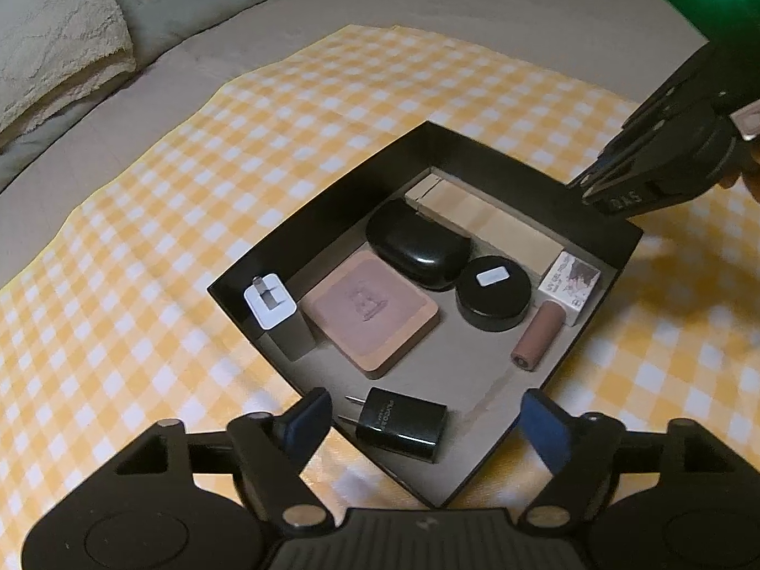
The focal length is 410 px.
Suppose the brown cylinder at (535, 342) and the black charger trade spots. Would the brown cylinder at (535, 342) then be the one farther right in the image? no
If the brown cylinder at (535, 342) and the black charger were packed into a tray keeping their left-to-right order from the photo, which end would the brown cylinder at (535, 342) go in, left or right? right
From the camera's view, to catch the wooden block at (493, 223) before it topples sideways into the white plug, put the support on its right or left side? left
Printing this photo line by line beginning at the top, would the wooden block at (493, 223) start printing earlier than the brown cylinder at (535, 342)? yes
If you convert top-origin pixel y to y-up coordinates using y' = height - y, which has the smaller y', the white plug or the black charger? the black charger
